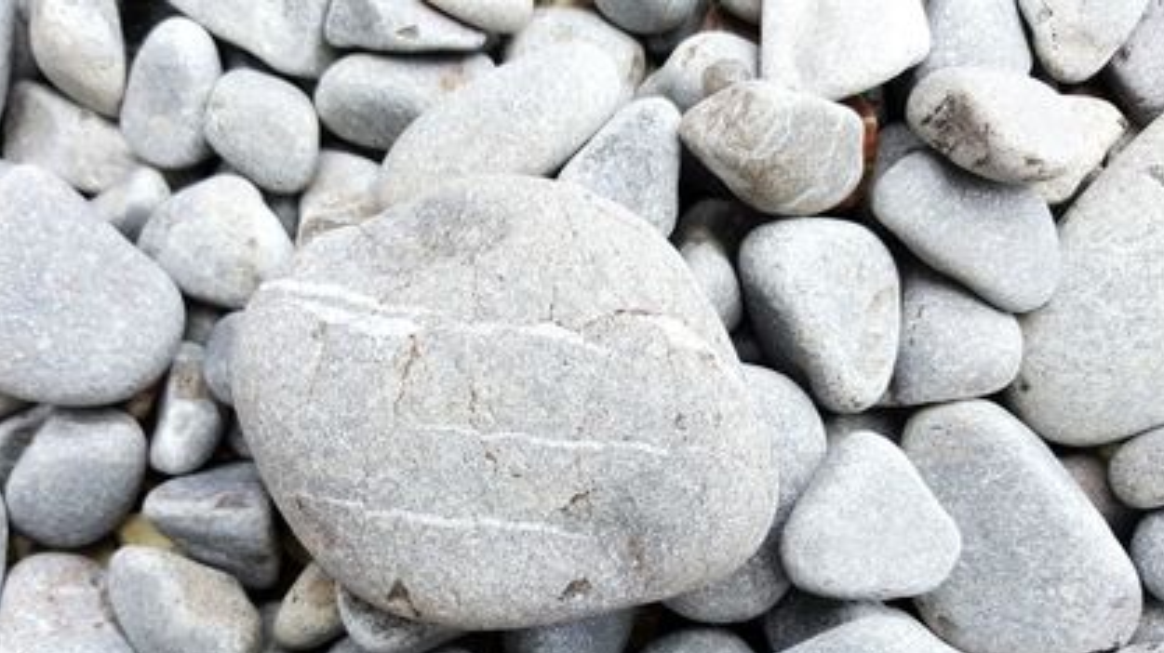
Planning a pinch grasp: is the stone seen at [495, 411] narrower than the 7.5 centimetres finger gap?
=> No.
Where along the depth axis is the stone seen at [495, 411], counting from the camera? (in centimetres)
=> About 36 centimetres.
